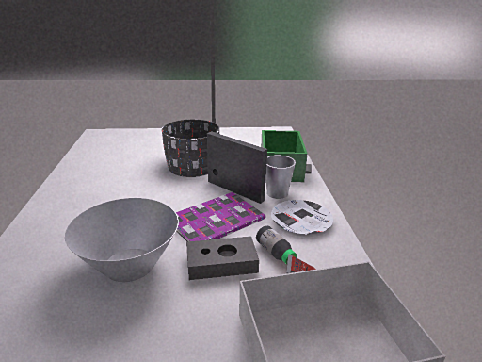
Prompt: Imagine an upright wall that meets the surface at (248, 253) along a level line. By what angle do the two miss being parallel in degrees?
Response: 90

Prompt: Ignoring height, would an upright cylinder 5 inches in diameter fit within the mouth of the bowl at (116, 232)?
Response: Yes.

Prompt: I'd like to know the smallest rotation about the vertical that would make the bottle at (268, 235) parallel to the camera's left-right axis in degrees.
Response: 58

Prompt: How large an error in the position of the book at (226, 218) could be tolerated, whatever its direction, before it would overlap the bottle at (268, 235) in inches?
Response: 3

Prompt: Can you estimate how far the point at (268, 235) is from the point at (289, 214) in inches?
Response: 6

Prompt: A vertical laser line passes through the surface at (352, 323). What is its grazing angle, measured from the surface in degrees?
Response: 90

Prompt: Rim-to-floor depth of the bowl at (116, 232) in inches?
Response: 4

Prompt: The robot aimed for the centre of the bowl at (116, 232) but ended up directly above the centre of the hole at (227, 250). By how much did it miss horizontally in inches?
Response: 8

